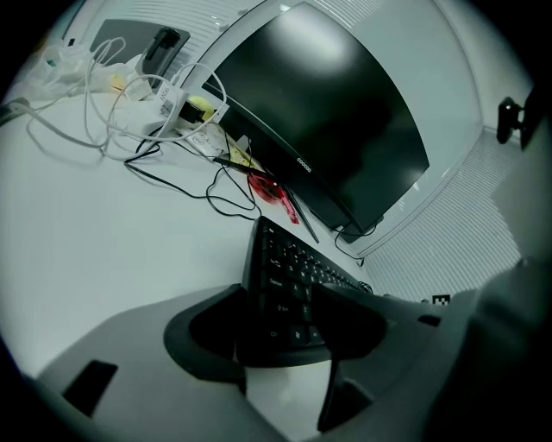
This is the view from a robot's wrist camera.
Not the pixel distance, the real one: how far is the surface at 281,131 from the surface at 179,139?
Roughly 20.8 centimetres.

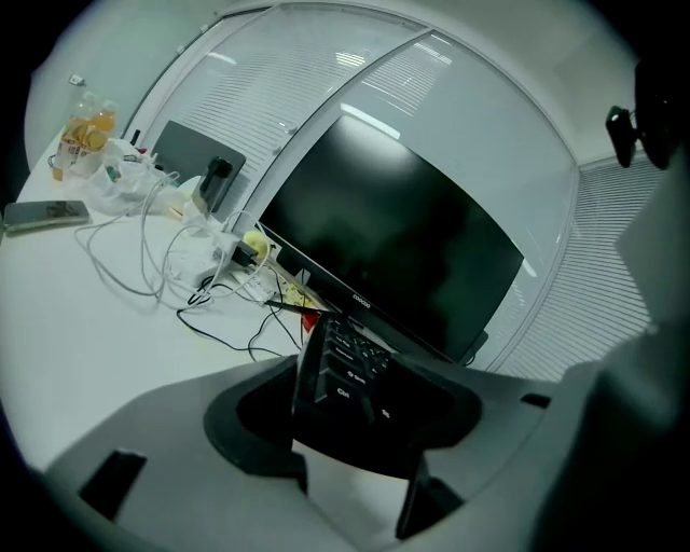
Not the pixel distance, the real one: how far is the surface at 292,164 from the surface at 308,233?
Roughly 33.5 centimetres.

